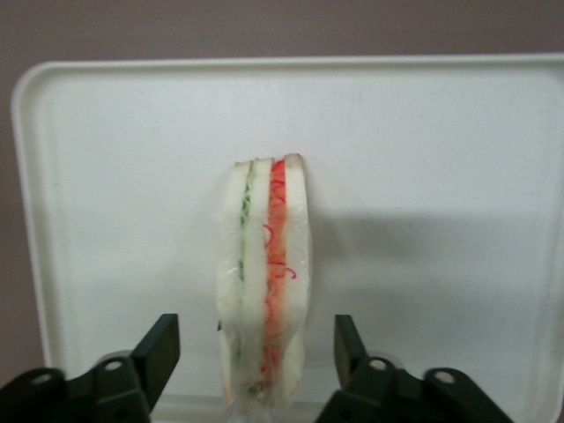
the tray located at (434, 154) fingertip range - 158 millimetres
